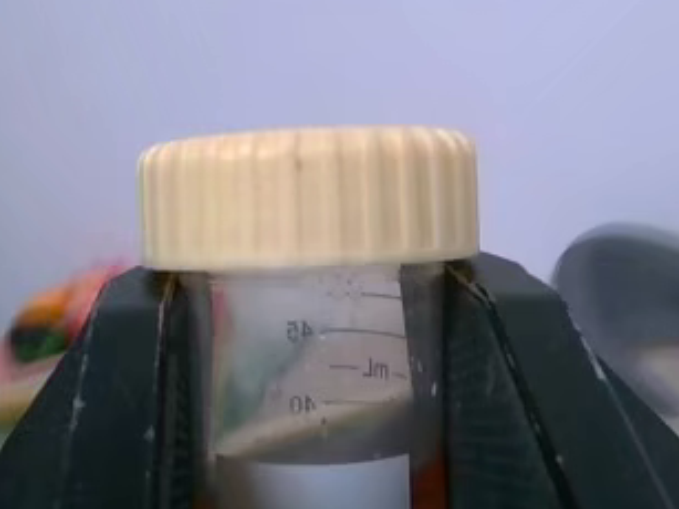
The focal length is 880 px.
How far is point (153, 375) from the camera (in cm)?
7.2
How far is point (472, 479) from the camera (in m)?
0.08
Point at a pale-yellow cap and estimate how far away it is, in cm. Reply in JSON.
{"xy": [308, 198], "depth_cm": 7.7}
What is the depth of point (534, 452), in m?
0.06
